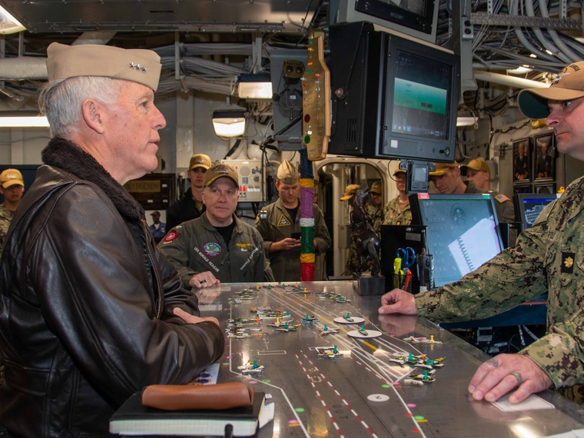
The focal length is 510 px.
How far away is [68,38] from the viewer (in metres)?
5.89

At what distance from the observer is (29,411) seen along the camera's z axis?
123 cm

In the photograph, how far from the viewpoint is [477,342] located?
9.65 ft

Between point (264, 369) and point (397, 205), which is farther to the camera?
point (397, 205)

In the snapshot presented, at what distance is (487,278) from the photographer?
2020 mm

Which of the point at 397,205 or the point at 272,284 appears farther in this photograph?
the point at 397,205

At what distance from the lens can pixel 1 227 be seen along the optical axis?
4.93 m

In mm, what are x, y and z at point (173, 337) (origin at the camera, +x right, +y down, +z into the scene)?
(-275, 276, 1188)

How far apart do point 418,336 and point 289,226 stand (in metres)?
3.59

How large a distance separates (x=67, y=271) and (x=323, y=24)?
365 centimetres

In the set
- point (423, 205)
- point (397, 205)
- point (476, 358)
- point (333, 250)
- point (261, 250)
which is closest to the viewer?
point (476, 358)

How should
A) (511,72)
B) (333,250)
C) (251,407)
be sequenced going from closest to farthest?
1. (251,407)
2. (511,72)
3. (333,250)

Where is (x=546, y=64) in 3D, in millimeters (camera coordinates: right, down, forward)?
(2164, -1315, 4389)

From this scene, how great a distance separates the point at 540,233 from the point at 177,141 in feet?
22.7

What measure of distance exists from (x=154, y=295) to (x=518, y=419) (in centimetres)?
97

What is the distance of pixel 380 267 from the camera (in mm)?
2799

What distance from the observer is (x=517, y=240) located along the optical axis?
6.85 ft

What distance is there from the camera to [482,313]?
2076 mm

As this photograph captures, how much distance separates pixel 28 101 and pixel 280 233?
528 cm

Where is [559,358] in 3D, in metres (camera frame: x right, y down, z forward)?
(0.67, 0.35, 1.28)

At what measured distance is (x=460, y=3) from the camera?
10.3 ft

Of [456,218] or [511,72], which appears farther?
[511,72]

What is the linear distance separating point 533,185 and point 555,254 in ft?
16.4
